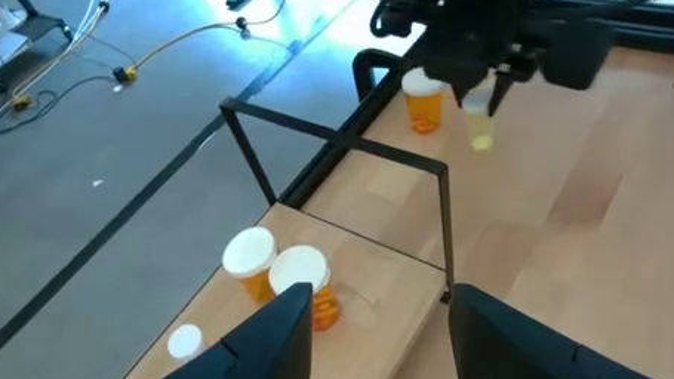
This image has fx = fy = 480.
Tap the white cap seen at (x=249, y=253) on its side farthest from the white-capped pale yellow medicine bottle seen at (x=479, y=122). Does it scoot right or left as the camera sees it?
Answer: Right
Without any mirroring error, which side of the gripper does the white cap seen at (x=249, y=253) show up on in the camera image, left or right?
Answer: Left
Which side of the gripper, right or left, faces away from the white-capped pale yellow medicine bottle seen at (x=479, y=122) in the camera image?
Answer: Left
